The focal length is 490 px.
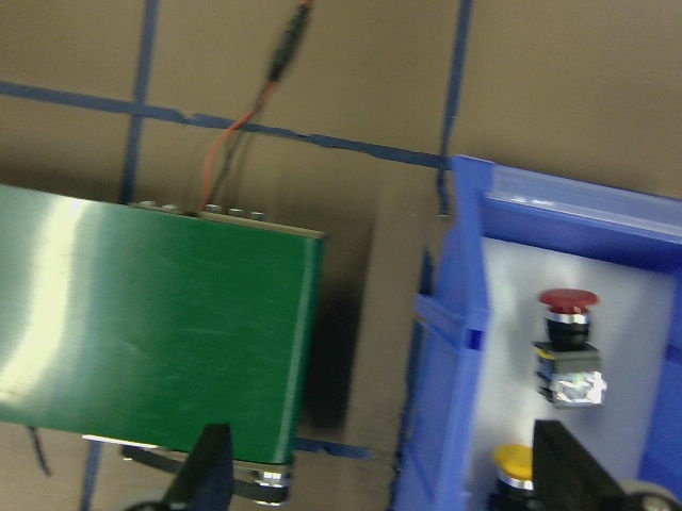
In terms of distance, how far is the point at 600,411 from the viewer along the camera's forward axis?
1.227 feet

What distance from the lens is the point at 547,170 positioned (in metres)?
0.389

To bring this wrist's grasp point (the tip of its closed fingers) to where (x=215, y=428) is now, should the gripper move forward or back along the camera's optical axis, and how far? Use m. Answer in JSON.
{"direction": "back", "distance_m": 0.020}

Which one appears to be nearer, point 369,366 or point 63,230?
point 63,230

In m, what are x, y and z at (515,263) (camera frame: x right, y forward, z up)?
(0.124, 0.365, -0.008)

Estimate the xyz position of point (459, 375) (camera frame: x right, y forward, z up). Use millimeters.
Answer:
(58, 255, -64)

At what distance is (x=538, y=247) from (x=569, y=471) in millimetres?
265

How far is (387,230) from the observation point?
0.386m

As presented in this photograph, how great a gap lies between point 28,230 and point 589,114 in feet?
1.346

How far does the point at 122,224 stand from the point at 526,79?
1.031 ft

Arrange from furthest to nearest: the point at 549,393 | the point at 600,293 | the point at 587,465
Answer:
1. the point at 600,293
2. the point at 549,393
3. the point at 587,465

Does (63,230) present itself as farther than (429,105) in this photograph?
No

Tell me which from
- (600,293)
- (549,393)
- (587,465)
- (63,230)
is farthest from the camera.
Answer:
(600,293)

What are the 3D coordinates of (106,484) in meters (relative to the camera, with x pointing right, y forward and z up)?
(-0.191, 0.387, -0.184)

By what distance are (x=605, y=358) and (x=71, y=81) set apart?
456 mm

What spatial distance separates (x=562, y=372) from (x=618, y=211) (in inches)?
4.55

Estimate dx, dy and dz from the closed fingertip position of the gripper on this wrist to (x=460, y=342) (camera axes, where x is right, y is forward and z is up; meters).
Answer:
(0.048, 0.097, 0.013)

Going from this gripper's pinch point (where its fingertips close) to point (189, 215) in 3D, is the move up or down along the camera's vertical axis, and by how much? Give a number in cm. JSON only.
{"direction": "up", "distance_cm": 8.4}

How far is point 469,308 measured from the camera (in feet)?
0.840

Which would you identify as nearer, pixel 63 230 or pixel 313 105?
pixel 63 230

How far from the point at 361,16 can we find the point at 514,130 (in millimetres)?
147

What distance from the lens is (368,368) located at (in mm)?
390

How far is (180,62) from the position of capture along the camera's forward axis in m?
0.374

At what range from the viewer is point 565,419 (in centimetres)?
37.5

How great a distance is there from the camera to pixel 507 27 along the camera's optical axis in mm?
381

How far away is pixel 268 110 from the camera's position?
0.378 meters

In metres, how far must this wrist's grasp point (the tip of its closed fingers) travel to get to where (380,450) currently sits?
0.255
